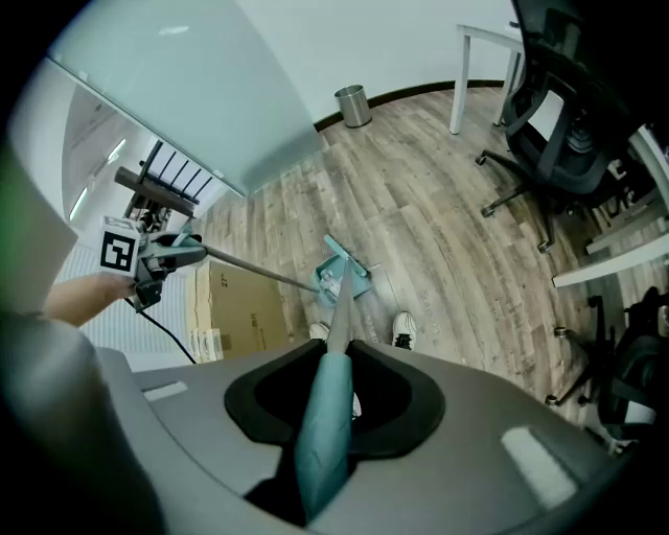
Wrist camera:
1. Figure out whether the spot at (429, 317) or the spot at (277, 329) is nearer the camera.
The spot at (429, 317), it seems.
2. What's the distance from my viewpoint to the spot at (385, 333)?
I'd say 670mm.
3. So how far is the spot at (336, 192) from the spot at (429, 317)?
About 872mm apart.
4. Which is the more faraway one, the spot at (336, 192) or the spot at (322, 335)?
The more distant is the spot at (336, 192).
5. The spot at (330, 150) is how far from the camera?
Depth: 1078mm.
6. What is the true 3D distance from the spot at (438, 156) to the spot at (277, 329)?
Estimated: 1399mm.
